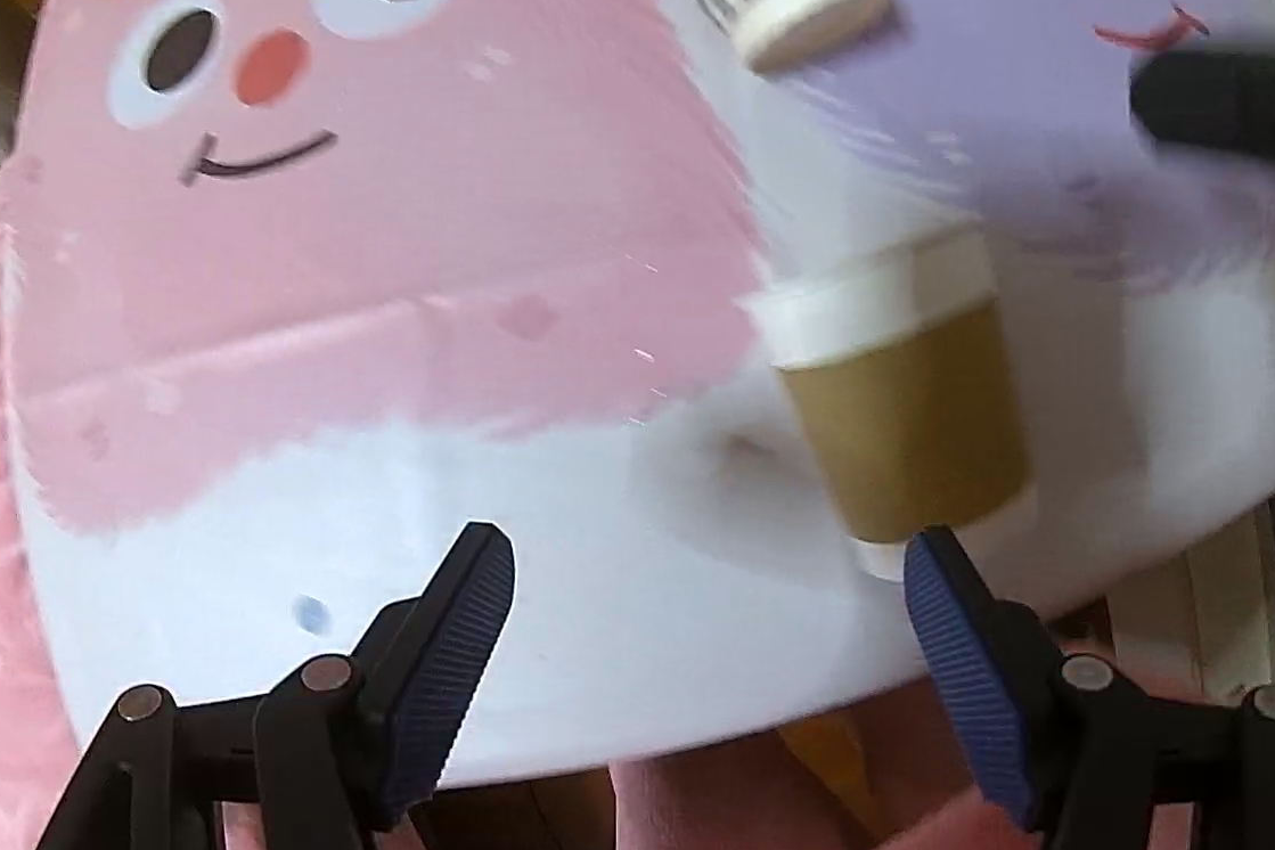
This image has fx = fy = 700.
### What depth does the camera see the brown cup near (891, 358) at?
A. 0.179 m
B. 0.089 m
A

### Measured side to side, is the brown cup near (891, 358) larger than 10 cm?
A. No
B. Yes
A

